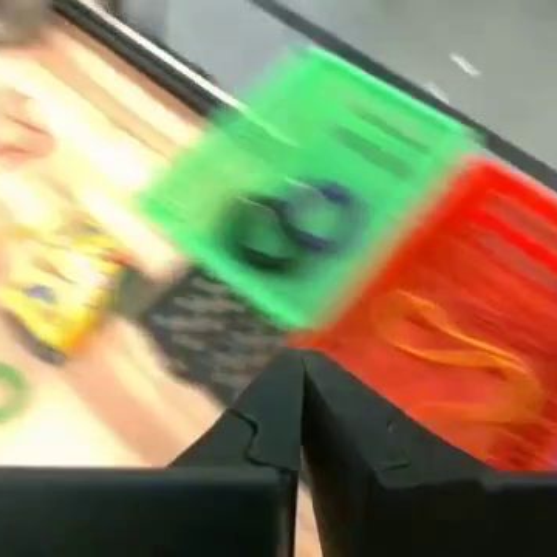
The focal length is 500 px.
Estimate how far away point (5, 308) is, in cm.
43.9
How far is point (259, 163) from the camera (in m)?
0.312
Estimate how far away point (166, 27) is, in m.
1.831
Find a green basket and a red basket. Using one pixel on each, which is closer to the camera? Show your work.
Green basket: pixel (330, 126), depth ~ 32.5 cm
Red basket: pixel (550, 288), depth ~ 27.6 cm
Depths: 27.6 < 32.5
Closer: red basket
